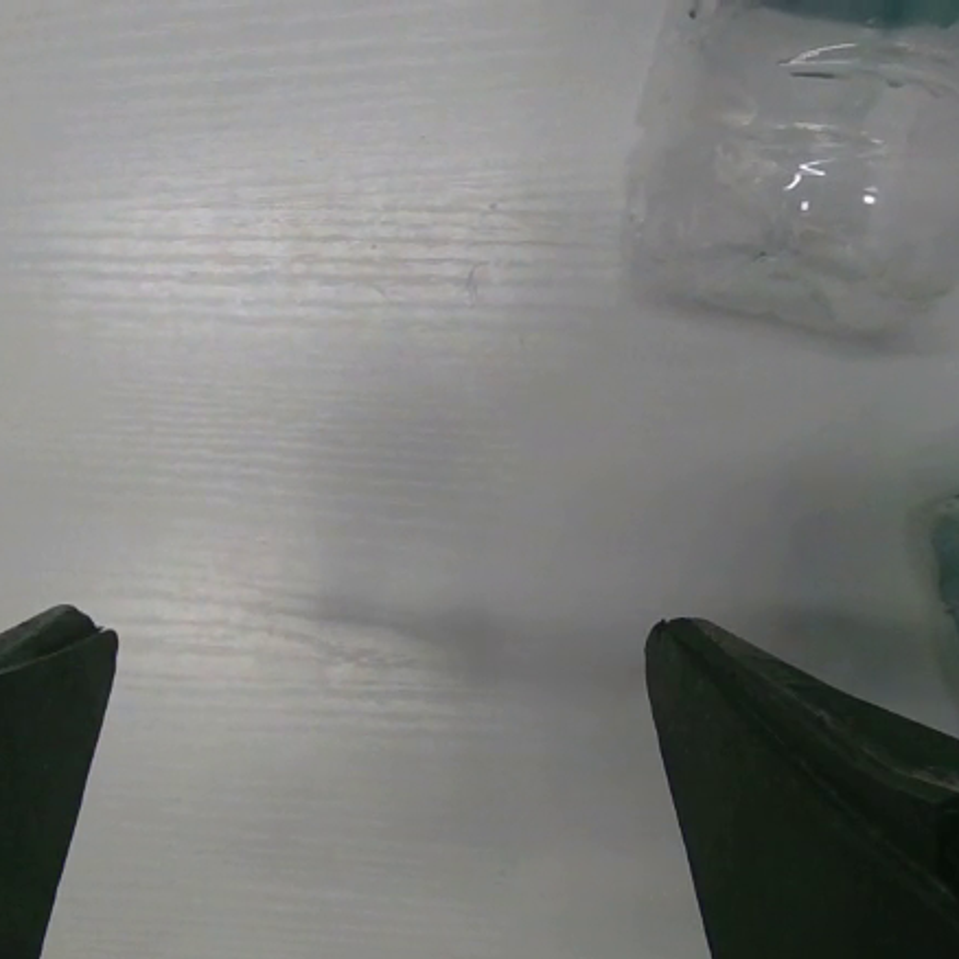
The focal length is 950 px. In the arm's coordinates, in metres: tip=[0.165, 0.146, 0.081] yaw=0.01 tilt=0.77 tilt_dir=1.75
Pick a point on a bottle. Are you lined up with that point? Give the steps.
Bottle: pixel (813, 163)
Going straight down, the gripper lands at: (431, 562)
Offset right in the picture: about 0.081 m
Offset up in the picture: about 0.089 m
Picture right, in the arm's axes = (cos(yaw), sin(yaw)) = (cos(0.01), sin(0.01)) = (1.000, 0.010)
Picture up, in the arm's axes = (-sin(yaw), cos(yaw)) = (-0.010, 1.000)
Move = offset right * picture right + offset up * picture up = 0.081 * (1.000, 0.010) + 0.089 * (-0.010, 1.000) = (0.080, 0.090) m
New position = tip + move = (0.165, 0.146) + (0.080, 0.090) = (0.245, 0.236) m
Distance to move = sqrt(0.080^2 + 0.090^2) = 0.120 m
Lined up (within 0.02 m)? 0.120 >= 0.02, so no
